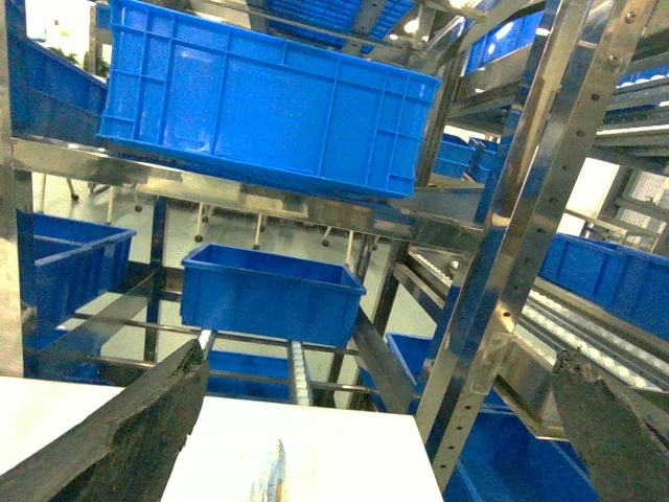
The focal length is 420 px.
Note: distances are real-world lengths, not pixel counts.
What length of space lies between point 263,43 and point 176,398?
515 millimetres

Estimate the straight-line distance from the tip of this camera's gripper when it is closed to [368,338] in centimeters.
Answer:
105.6

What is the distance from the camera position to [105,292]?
3.716 ft

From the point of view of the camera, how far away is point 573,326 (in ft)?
3.42

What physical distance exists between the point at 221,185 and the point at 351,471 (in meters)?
0.42

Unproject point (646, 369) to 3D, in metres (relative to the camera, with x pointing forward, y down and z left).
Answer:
(0.842, 0.222, -0.610)

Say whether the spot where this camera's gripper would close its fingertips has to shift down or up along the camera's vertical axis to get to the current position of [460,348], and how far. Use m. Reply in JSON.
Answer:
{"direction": "down", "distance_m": 0.122}

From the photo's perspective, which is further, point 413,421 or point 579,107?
point 413,421

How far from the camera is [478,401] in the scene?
0.75 meters

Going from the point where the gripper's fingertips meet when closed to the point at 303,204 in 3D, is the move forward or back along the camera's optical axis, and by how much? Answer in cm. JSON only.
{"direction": "forward", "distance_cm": 45.3}

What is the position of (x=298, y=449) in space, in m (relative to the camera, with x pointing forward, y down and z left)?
(0.594, 0.269, 0.063)

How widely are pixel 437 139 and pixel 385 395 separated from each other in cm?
70.4

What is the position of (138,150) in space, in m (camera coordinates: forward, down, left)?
(0.553, -0.145, 0.270)

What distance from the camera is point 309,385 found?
35.70 inches

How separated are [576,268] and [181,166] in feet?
4.02

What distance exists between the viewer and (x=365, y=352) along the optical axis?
109.6 centimetres

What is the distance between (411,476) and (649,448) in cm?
59.1

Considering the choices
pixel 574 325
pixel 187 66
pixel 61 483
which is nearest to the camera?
pixel 61 483

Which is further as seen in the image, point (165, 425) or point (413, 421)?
point (413, 421)

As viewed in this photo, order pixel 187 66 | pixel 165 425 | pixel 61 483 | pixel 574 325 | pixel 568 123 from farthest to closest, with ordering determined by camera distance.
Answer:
1. pixel 574 325
2. pixel 568 123
3. pixel 187 66
4. pixel 165 425
5. pixel 61 483

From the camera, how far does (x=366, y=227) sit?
0.58 meters

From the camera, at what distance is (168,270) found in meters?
1.32

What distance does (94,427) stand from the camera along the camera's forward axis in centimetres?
7.0

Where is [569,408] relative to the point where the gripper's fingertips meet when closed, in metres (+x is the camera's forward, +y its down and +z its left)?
(-0.002, 0.012, -0.045)

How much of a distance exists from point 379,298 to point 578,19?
36.79 inches

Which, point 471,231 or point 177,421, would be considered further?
point 471,231

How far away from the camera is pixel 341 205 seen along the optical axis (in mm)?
561
